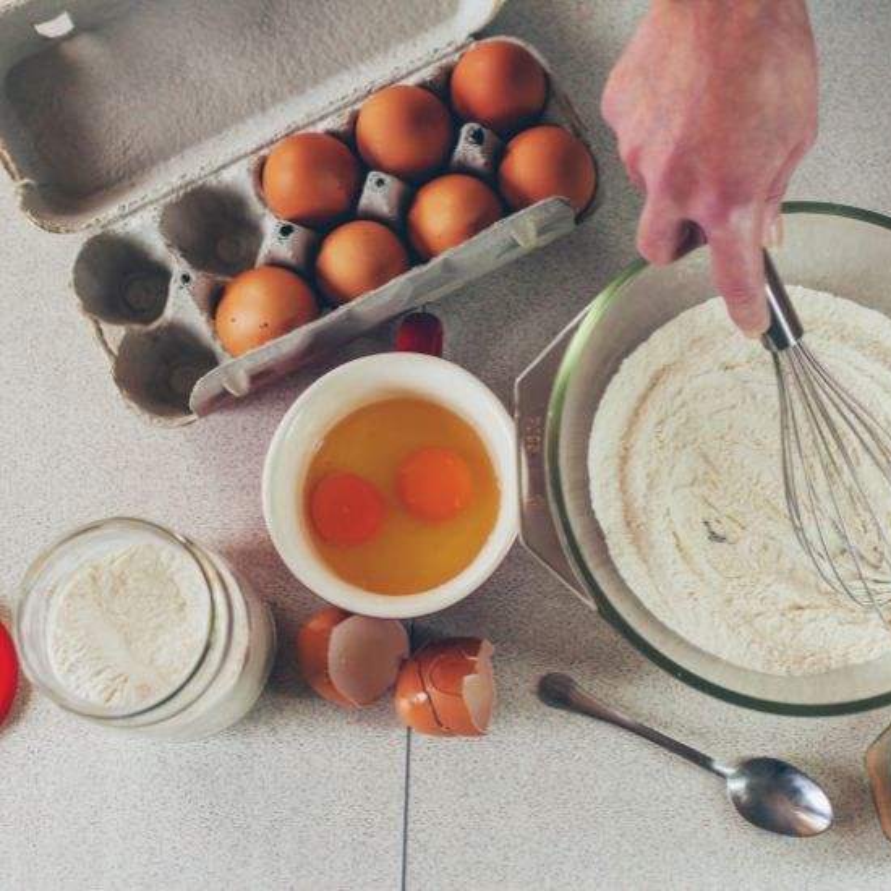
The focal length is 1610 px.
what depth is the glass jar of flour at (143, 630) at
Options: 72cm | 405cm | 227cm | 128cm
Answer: 72cm
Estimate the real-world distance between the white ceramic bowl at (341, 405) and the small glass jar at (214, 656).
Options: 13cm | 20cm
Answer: 13cm
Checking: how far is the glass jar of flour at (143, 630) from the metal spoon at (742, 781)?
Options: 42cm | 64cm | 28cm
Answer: 28cm
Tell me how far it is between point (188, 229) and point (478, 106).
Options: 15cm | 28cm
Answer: 15cm
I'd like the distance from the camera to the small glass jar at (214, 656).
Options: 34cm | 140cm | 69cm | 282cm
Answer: 69cm
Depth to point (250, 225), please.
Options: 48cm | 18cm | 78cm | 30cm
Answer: 78cm
